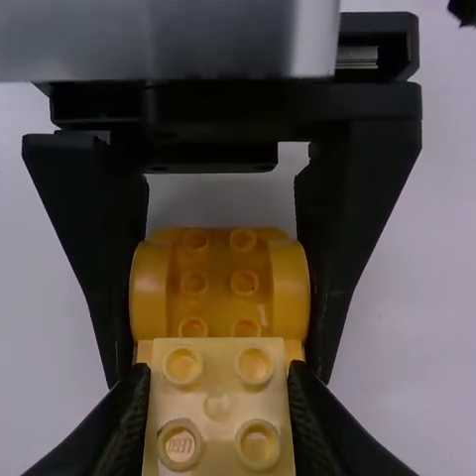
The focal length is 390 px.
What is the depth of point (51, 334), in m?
0.144
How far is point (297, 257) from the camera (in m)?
0.106
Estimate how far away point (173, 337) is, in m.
0.103
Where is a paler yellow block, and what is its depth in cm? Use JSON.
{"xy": [218, 420], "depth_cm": 8.4}
